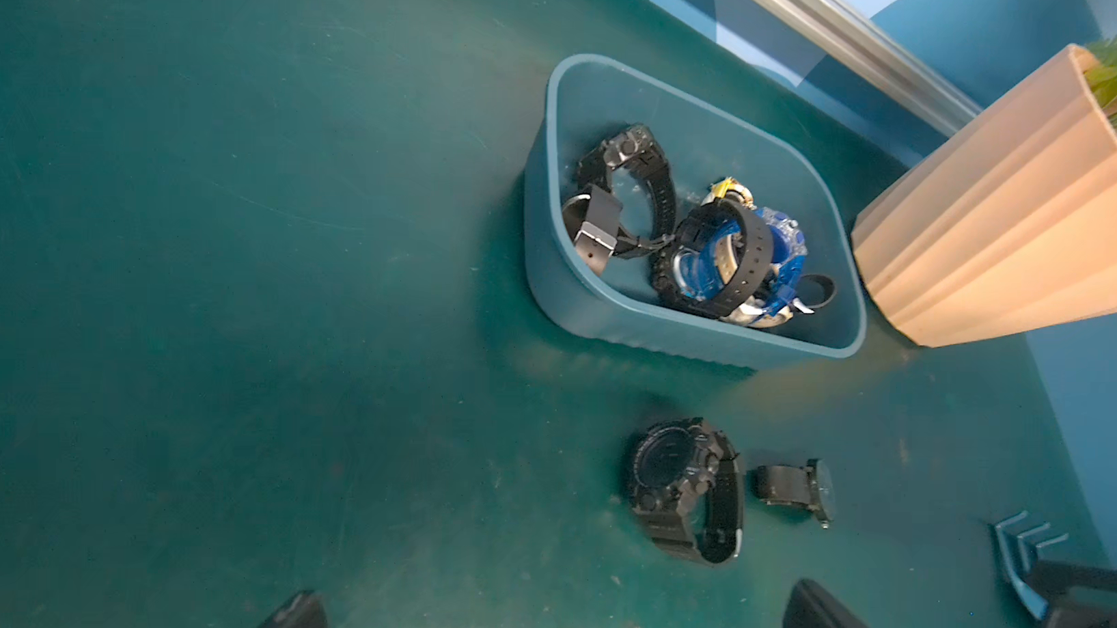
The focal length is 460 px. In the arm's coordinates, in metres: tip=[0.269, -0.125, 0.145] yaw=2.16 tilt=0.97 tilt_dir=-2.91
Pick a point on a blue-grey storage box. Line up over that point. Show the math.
Blue-grey storage box: at (545, 187)
Spot straight below the gripper: (419, 556)
Gap right in the picture: about 0.031 m
Gap up in the picture: about 0.157 m
Picture right, in the arm's axes = (cos(yaw), sin(yaw)) = (cos(2.16), sin(2.16)) = (-0.556, 0.831)
Picture up, in the arm's axes = (-sin(yaw), cos(yaw)) = (-0.831, -0.556)
Move = gap right * picture right + gap up * picture up = 0.031 * (-0.556, 0.831) + 0.157 * (-0.831, -0.556) = (-0.148, -0.062) m
New position = tip + move = (0.269, -0.125) + (-0.148, -0.062) = (0.121, -0.187) m
Distance to move = sqrt((-0.148)^2 + (-0.062)^2) = 0.160 m
Lined up already (within 0.02 m)? 0.160 >= 0.02, so no
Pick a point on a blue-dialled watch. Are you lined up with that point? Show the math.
Blue-dialled watch: at (794, 489)
Spot straight below the gripper: (419, 556)
Gap right in the picture: about 0.225 m
Gap up in the picture: about 0.032 m
Picture right, in the arm's axes = (cos(yaw), sin(yaw)) = (cos(2.16), sin(2.16)) = (-0.556, 0.831)
Picture up, in the arm's axes = (-sin(yaw), cos(yaw)) = (-0.831, -0.556)
Move = gap right * picture right + gap up * picture up = 0.225 * (-0.556, 0.831) + 0.032 * (-0.831, -0.556) = (-0.152, 0.169) m
New position = tip + move = (0.269, -0.125) + (-0.152, 0.169) = (0.117, 0.044) m
Distance to move = sqrt((-0.152)^2 + 0.169^2) = 0.227 m
Lined up (within 0.02 m)? 0.227 >= 0.02, so no
